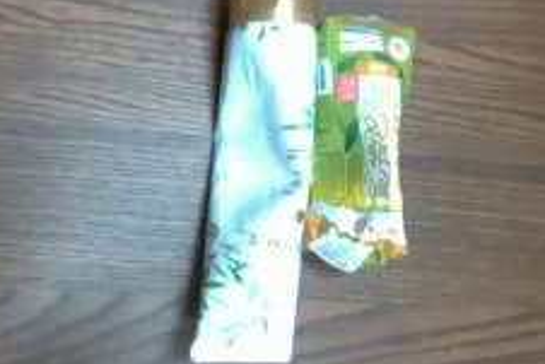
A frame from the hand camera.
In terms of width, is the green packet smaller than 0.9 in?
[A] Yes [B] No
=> B
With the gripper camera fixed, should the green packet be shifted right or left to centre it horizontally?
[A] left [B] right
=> A
